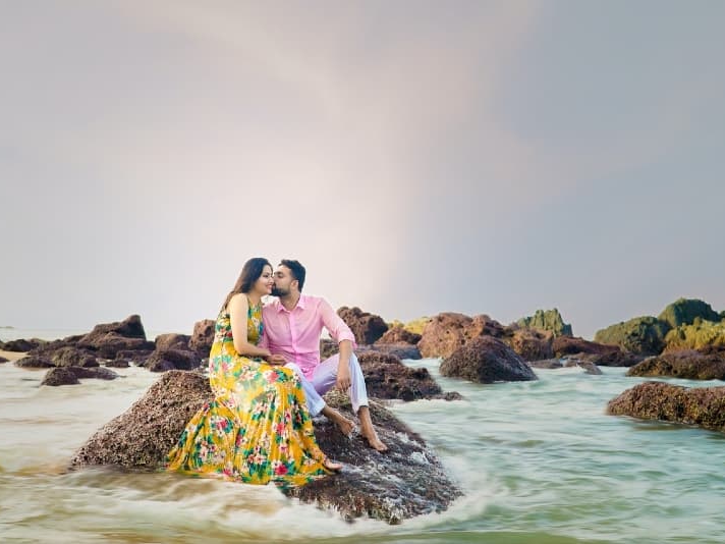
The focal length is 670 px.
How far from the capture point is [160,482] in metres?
6.07

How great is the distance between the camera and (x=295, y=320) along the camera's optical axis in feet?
21.3

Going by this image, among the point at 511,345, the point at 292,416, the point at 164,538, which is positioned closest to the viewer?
the point at 164,538

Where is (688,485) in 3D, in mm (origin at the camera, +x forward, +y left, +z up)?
(7315, -3533, -2313)

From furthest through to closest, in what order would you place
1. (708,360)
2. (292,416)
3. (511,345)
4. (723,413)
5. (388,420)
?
(511,345) > (708,360) > (723,413) > (388,420) > (292,416)

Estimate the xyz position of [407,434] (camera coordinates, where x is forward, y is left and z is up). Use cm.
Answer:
(728, -49, -177)

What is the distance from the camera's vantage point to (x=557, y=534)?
216 inches

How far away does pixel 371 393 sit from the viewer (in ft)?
41.9

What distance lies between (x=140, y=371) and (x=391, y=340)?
13459 millimetres

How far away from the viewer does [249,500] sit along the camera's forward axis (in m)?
5.55

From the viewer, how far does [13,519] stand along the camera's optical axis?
210 inches

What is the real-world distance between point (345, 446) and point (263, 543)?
139 centimetres

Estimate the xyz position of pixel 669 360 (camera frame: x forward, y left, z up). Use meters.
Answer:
(18.76, -8.53, -2.45)

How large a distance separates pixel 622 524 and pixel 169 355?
1682 centimetres

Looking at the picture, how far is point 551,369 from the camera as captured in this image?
2159 centimetres

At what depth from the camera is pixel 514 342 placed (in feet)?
84.0

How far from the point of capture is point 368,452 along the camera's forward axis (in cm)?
617

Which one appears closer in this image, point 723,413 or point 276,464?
point 276,464

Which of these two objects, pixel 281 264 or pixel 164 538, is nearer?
pixel 164 538

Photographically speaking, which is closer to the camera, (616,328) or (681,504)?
(681,504)

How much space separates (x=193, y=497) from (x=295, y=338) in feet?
5.59

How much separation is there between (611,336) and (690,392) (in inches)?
899

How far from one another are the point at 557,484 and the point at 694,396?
4984mm
